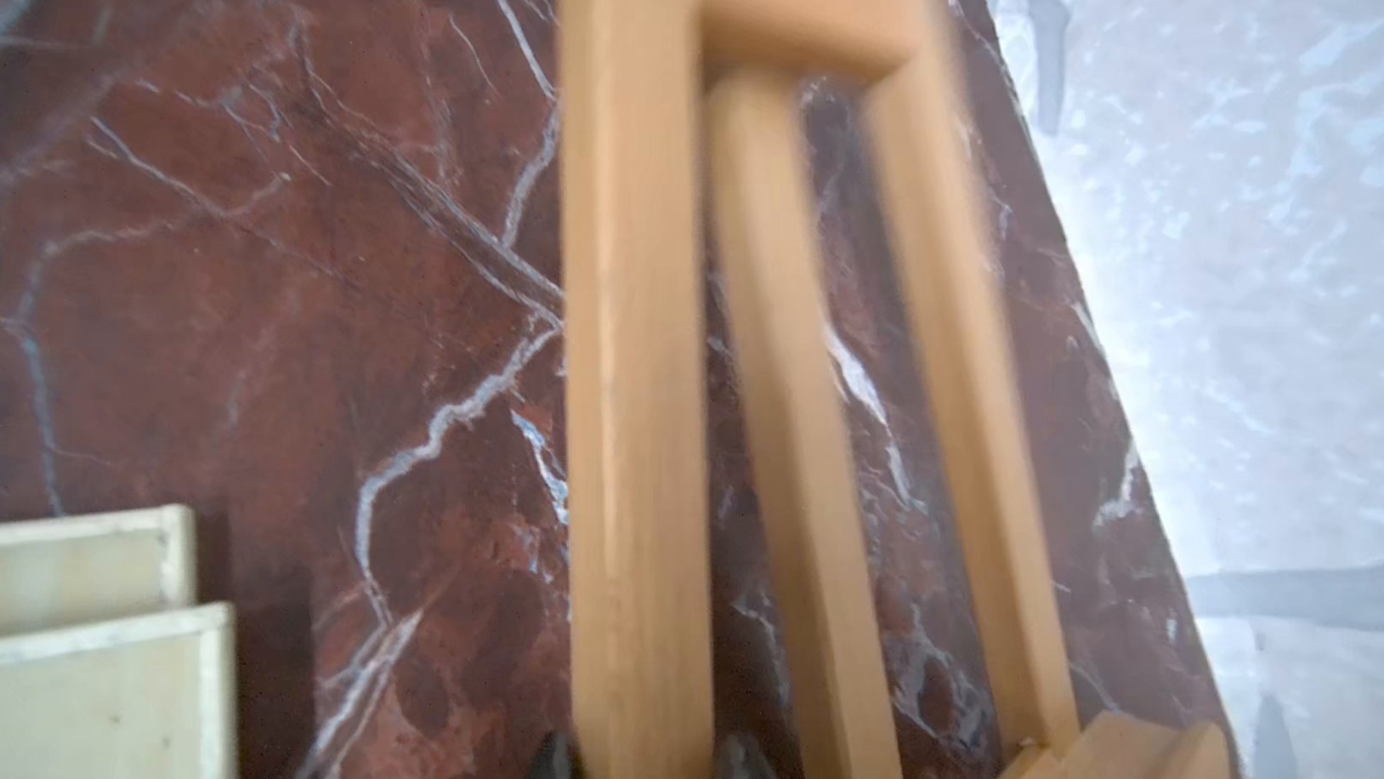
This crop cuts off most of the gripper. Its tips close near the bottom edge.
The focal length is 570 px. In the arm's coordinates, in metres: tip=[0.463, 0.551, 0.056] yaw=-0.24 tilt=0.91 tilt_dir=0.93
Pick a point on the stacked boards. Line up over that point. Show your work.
Stacked boards: at (23, 753)
Spot straight below the gripper: (647, 754)
Offset right in the picture ≈ -0.087 m
Offset up in the picture ≈ 0.001 m
Picture right, in the arm's axes = (cos(yaw), sin(yaw)) = (cos(-0.24), sin(-0.24)) = (0.971, -0.238)
Picture up, in the arm's axes = (-sin(yaw), cos(yaw)) = (0.238, 0.971)
Move = offset right · picture right + offset up · picture up = -0.087 · (0.971, -0.238) + 0.001 · (0.238, 0.971) = (-0.084, 0.022) m
Target = tip + move = (0.463, 0.551) + (-0.084, 0.022) = (0.379, 0.573) m
Length of the move = √((-0.084)² + 0.022²) = 0.087 m
Lined up already (within 0.02 m)? 0.087 ≥ 0.02, so no
